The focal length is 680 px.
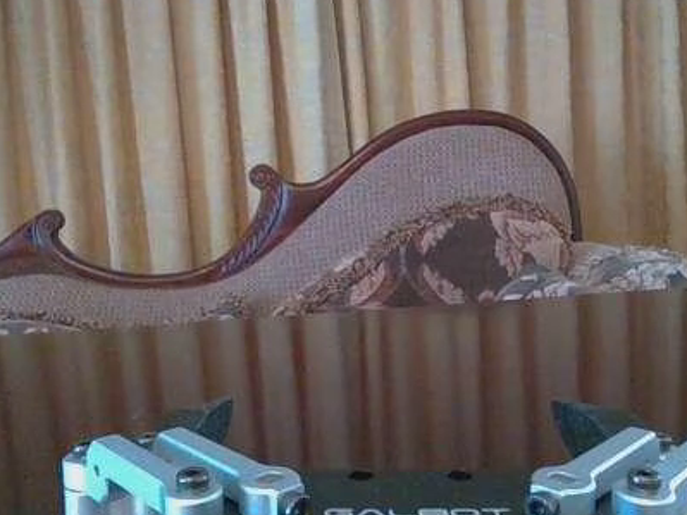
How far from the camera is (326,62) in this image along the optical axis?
7.057ft

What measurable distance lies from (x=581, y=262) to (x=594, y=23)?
114.7cm

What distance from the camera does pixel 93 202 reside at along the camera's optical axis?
2220mm

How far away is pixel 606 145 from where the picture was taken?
2.232 meters

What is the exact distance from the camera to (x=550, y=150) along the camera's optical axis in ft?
5.593

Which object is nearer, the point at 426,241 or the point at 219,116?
the point at 426,241

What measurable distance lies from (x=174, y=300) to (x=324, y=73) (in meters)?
0.913

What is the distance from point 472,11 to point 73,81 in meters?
1.313

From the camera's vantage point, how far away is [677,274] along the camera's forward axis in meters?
1.083

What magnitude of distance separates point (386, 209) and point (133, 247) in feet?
3.285

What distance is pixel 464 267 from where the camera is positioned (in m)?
1.427

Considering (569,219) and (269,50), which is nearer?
(569,219)

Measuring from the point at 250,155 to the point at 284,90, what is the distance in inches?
9.33

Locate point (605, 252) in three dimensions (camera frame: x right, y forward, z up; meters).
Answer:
(0.560, 1.424, 0.011)

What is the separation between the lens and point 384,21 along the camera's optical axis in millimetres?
2190

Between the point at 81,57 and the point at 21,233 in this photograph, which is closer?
the point at 21,233

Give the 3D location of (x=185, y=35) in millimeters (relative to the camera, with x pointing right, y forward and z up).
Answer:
(-505, 2165, 712)

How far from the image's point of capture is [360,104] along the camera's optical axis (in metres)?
2.201

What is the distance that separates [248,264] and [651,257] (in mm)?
942

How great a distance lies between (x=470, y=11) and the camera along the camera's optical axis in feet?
7.181

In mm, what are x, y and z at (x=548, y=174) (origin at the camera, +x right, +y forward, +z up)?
(516, 1681, 208)
